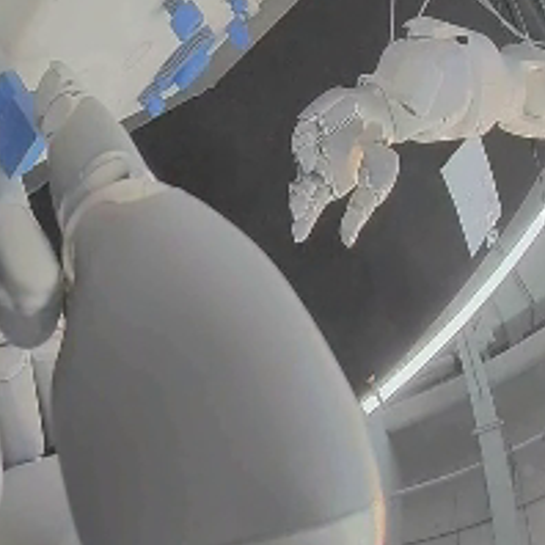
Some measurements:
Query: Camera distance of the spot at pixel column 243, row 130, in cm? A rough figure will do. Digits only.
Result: 106
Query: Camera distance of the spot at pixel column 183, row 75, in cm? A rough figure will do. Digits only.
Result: 28
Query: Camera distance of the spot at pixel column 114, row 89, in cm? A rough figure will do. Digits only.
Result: 21
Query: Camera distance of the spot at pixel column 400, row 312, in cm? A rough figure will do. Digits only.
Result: 130
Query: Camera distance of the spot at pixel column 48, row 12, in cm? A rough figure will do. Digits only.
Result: 7
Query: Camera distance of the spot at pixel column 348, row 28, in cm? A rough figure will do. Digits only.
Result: 77
